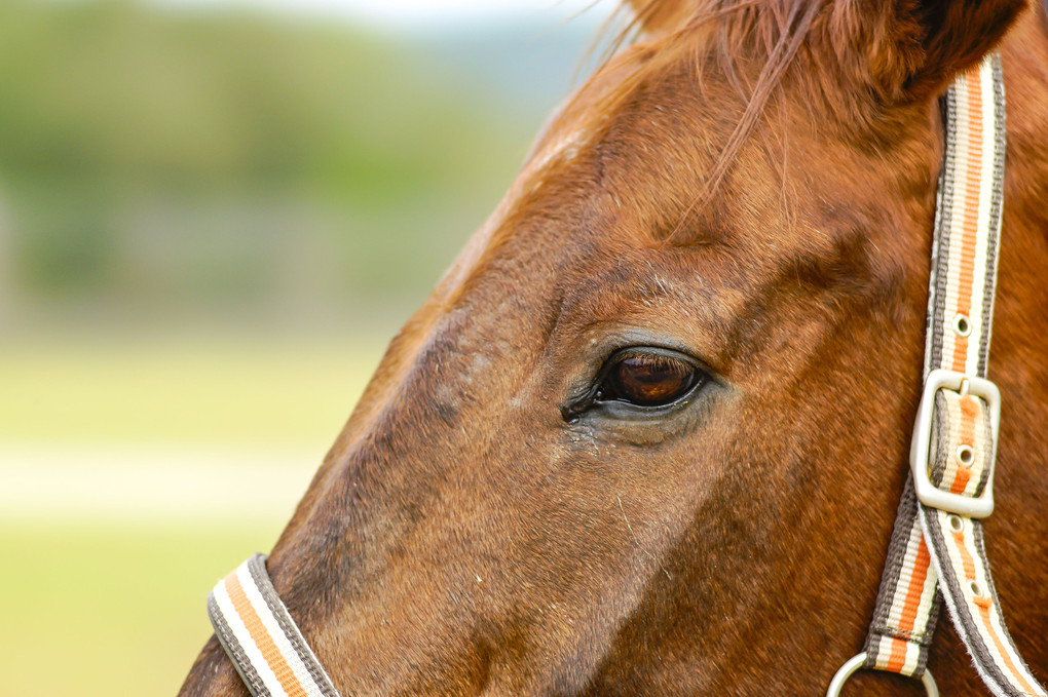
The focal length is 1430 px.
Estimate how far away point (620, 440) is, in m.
0.523
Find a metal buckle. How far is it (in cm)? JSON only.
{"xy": [926, 443], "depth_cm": 51.7}
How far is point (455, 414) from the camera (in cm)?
53.0
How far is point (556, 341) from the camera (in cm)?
52.7
